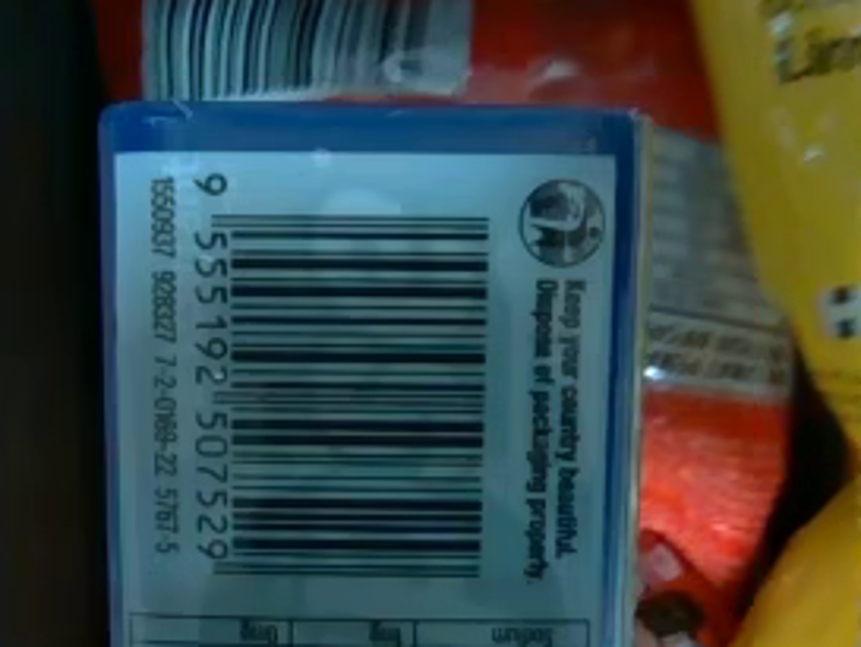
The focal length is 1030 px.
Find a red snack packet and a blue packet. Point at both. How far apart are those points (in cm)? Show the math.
Red snack packet: pixel (234, 17), depth ≈ 12.8 cm
Blue packet: pixel (373, 257), depth ≈ 7.4 cm
Offset in the image plane ≈ 4.3 cm
Depth offset = 12.8 - 7.4 = 5.4 cm
Total distance = √(offset in the image plane² + depth offset²) = √(4.3² + 5.4²) = 6.9 cm
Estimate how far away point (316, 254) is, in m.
0.074
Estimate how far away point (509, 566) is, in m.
0.076
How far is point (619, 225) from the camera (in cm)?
7.4
